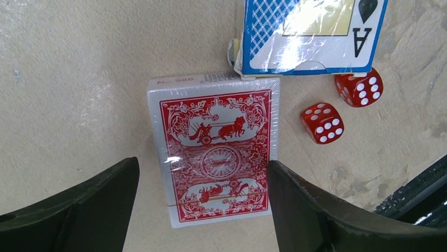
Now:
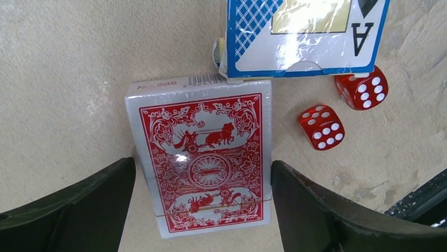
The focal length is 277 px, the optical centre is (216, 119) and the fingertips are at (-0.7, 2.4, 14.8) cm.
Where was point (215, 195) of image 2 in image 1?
[224, 185]
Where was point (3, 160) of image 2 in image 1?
[22, 151]
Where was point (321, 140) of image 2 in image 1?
[323, 134]
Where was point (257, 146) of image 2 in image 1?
[265, 139]
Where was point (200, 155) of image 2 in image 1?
[213, 147]
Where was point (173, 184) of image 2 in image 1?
[186, 174]
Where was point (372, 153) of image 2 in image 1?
[367, 149]
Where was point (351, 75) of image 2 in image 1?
[351, 75]
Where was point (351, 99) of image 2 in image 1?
[350, 97]
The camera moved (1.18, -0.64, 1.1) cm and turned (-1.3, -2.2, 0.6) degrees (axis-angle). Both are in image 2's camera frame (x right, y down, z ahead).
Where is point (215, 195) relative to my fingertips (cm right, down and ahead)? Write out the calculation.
Same point in image 1: (224, 185)
Lens distortion: small
With the camera's turn undone = (224, 185) rotated by (1.3, 2.2, -0.6) degrees = (235, 178)
Disparity in x = 235 - 215 = 20 px
Pixels from centre = 235 - 216 = 19 px
Depth = (focal length * move right - pixels from centre * move ahead) / disparity = (277 * 1.18 - 19 * 1.1) / 20 = (326.86 - 20.9) / 20 = 305.96 / 20 = 15.3 cm
Right of the camera = (x - centre x) * depth / focal length = (215 - 216) * 15.3 / 277 = -0.1 cm
Down from the camera = (y - centre y) * depth / focal length = (195 - 119) * 15.3 / 277 = 4.2 cm
Offset = (right, down, depth) - fingertips = (-0.1, 4.2, 15.3) - (-0.7, 2.4, 14.8) = (0.6, 1.8, 0.5) cm
If I closed now, would that point be between the fingertips? maybe
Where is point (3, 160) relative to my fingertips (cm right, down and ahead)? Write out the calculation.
Same point in image 1: (22, 151)
Lens distortion: small
With the camera's turn undone = (22, 151) rotated by (1.3, 2.2, -0.6) degrees = (38, 146)
Disparity in x = 38 - 3 = 35 px
Pixels from centre = 38 - 216 = -178 px
Depth = (focal length * move right - pixels from centre * move ahead) / disparity = (277 * 1.18 - (-178) * 1.1) / 35 = (326.86 - (-195.8)) / 35 = 522.66 / 35 = 14.9 cm
Right of the camera ~ -11.6 cm
Down from the camera ~ 2.3 cm
Offset = (right, down, depth) - fingertips = (-11.6, 2.3, 14.9) - (-0.7, 2.4, 14.8) = (-10.9, -0.1, 0.1) cm
If I closed now, would that point be between the fingertips? no
